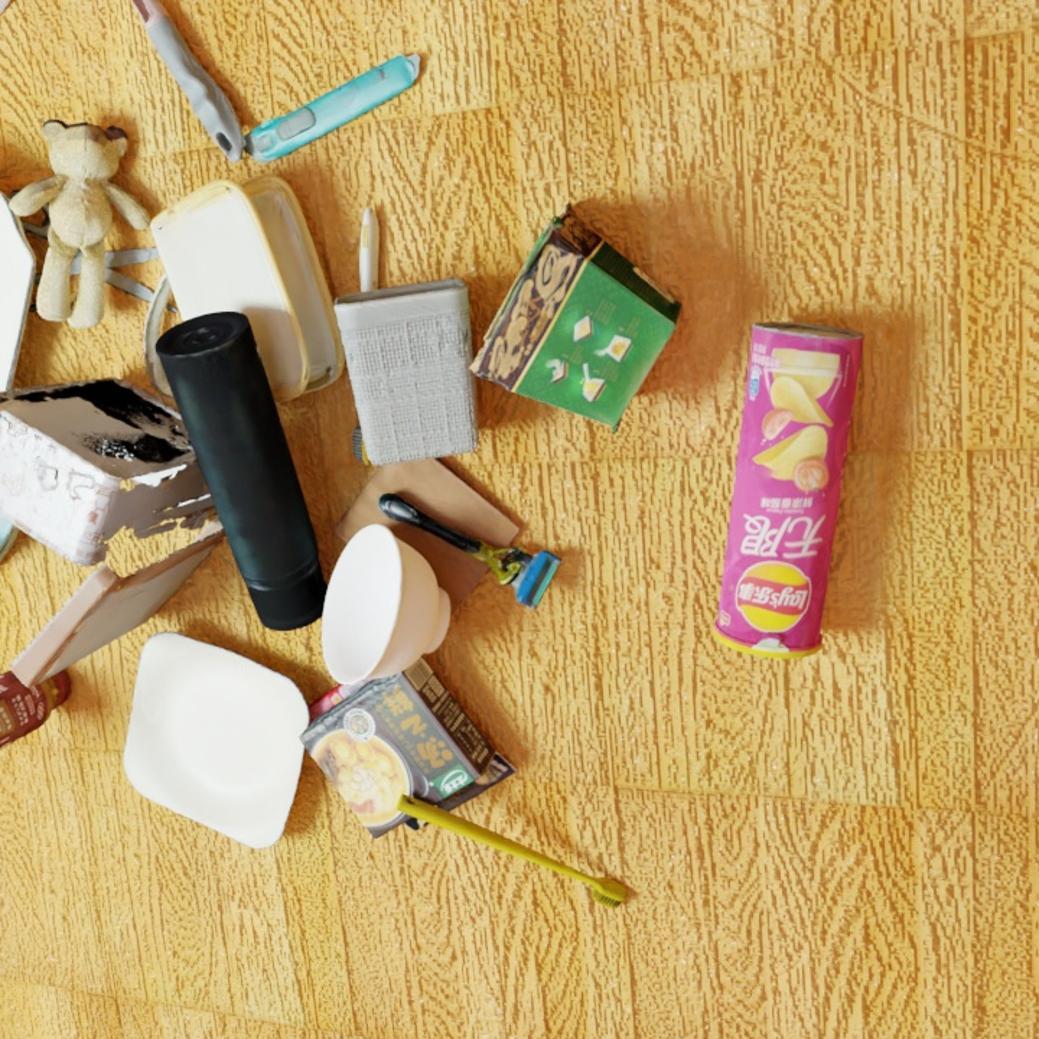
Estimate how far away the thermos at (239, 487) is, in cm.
98.1
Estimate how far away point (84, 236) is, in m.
0.990
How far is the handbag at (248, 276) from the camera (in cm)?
100.5
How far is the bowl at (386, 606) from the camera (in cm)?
97.1
